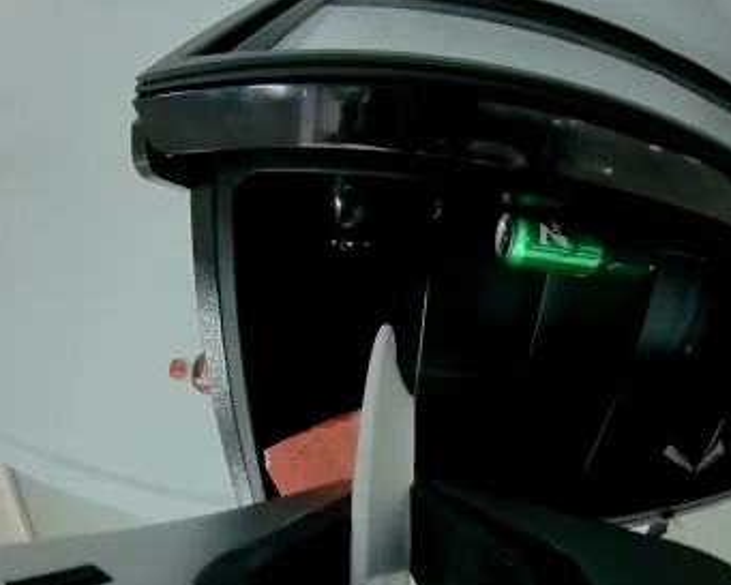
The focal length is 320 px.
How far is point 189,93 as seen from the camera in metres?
0.148

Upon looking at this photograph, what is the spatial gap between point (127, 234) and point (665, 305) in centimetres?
105.5

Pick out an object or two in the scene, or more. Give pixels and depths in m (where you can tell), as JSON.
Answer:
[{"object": "wedge", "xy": [314, 453], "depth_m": 0.147}, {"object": "plate", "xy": [371, 466]}]

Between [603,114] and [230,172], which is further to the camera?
[230,172]

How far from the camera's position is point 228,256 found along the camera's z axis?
230mm

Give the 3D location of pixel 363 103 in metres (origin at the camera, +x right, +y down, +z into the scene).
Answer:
(-0.003, -0.091, 0.148)

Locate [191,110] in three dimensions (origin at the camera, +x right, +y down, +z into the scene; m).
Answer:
(-0.093, -0.097, 0.155)

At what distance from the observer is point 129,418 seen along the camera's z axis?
0.657 metres

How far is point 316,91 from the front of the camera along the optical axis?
0.145m

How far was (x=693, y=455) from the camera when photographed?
0.301m

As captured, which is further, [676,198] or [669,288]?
[669,288]

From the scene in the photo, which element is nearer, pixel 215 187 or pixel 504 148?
pixel 504 148

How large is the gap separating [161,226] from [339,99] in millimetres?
558

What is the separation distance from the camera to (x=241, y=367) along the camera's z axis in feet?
0.840

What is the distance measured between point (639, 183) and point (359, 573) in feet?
0.763

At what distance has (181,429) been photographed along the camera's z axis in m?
0.645

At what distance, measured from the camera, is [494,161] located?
0.526 feet

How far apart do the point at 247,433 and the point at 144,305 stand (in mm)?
483
